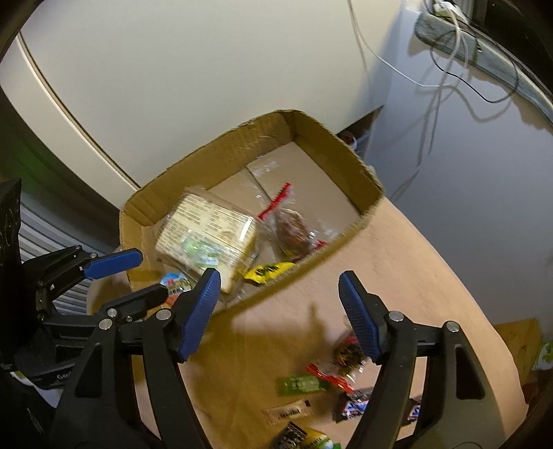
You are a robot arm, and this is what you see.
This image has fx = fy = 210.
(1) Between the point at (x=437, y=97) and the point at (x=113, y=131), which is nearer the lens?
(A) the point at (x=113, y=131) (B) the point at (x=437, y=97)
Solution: A
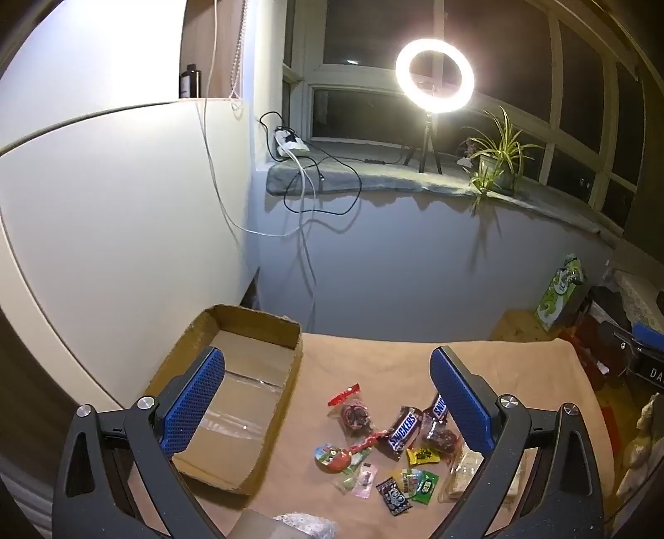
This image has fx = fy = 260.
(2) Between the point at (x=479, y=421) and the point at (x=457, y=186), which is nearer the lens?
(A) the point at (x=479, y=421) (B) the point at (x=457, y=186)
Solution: A
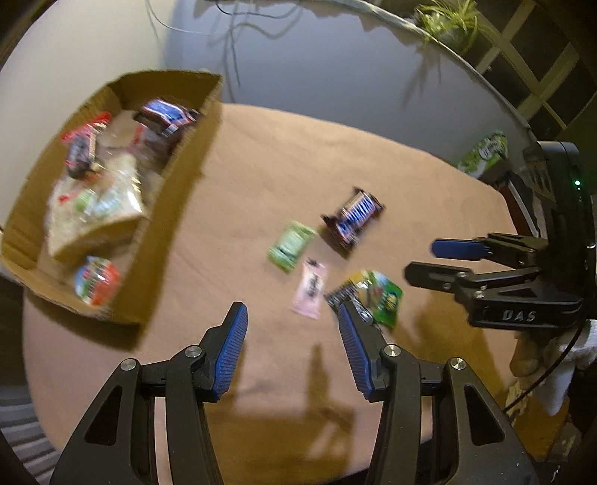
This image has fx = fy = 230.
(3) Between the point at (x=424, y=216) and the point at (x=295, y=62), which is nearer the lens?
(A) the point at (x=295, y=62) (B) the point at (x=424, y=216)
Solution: B
